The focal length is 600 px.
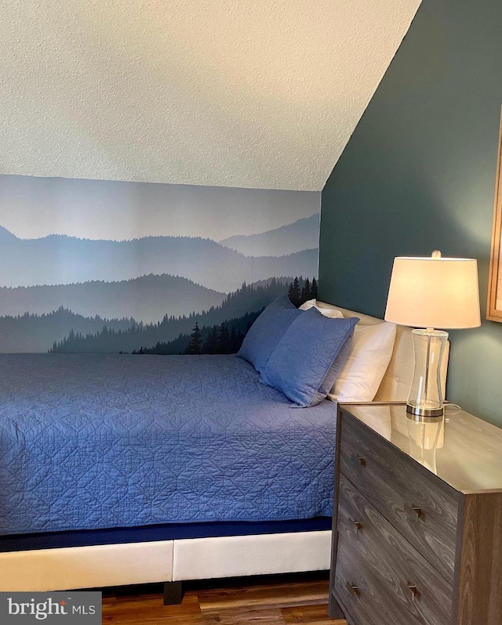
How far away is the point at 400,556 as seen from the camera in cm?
152

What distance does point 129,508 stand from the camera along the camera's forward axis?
202 centimetres

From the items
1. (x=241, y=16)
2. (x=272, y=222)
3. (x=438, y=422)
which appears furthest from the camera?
(x=272, y=222)

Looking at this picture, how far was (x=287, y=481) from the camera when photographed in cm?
212

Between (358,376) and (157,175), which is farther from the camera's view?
(157,175)

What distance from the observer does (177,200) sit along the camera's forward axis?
358cm

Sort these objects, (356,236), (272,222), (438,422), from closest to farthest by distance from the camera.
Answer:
(438,422), (356,236), (272,222)

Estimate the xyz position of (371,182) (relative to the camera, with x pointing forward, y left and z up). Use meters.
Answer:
(2.91, -0.58, 0.63)

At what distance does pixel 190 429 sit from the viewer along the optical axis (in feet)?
6.86

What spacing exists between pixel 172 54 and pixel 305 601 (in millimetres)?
2303

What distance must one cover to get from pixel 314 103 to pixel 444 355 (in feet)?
4.94

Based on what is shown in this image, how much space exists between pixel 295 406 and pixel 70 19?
1.81m

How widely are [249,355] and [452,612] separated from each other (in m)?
1.93

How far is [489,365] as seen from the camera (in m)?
1.91

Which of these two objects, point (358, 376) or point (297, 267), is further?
point (297, 267)

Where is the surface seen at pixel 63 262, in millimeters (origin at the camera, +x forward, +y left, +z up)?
(3475, 1087, 288)

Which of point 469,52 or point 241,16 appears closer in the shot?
point 469,52

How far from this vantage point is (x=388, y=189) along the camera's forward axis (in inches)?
106

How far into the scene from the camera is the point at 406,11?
246 centimetres

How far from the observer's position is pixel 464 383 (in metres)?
2.04

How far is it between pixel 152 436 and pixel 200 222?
1833 millimetres

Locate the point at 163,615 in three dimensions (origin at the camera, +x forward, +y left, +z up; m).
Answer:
(2.01, 0.29, -1.01)

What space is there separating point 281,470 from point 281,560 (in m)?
0.32
